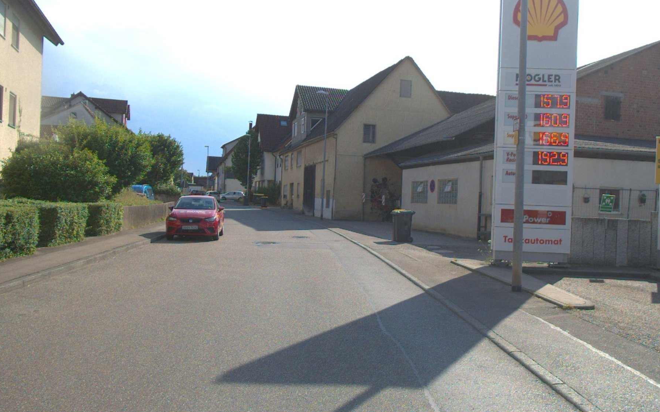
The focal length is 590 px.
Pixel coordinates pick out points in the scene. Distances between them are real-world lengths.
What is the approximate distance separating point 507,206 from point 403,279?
3618 mm

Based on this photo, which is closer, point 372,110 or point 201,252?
point 201,252

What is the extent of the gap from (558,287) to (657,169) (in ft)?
16.8

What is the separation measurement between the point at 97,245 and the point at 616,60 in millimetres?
26960

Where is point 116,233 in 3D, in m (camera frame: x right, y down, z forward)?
(-7.19, 0.89, 20.13)

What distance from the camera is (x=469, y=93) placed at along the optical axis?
153ft

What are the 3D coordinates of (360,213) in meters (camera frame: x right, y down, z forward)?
(2.13, 0.50, 40.74)

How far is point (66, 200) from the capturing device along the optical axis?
18.5 metres

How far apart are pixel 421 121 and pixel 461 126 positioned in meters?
11.4

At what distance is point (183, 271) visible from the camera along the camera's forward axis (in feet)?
39.1

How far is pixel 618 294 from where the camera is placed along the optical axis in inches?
384

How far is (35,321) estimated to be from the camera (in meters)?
7.29

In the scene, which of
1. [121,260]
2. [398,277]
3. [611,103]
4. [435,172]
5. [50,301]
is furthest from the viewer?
[611,103]

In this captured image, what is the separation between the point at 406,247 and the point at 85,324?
12656 mm

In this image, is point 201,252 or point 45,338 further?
point 201,252

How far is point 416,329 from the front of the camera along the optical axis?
6.90 metres

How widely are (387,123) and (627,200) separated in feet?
73.2

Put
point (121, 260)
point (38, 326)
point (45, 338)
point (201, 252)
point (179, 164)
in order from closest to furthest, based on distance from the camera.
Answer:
point (45, 338) < point (38, 326) < point (121, 260) < point (201, 252) < point (179, 164)

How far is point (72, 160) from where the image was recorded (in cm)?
1872

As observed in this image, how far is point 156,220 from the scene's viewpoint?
27.6 metres

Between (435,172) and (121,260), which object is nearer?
(121,260)

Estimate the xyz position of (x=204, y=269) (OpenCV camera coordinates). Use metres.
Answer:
(-2.62, 1.27, 12.45)

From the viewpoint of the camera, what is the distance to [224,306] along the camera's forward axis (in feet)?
27.0
